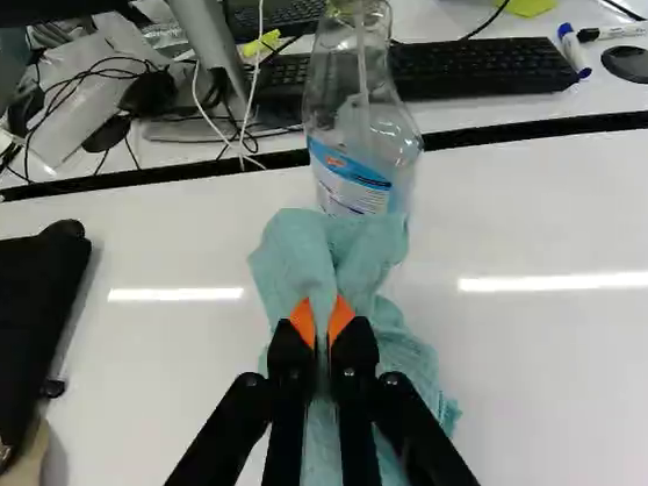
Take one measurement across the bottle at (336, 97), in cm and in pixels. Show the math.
Physical span ≈ 7.2 cm
Endpoints: (303, 104), (394, 87)
Apparent span = √((394 − 303)² + (104 − 87)²) = 93 px
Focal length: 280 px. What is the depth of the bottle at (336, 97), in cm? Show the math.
Distance = focal length × physical span ÷ apparent span = 280 × 7.2 ÷ 93 = 21.7 cm
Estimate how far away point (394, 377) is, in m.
0.124
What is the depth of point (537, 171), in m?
0.328
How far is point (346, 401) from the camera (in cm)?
11.1
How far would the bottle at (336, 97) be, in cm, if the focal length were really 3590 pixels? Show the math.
Distance = focal length × physical span ÷ apparent span = 3590 × 7.2 ÷ 93 = 277.9 cm
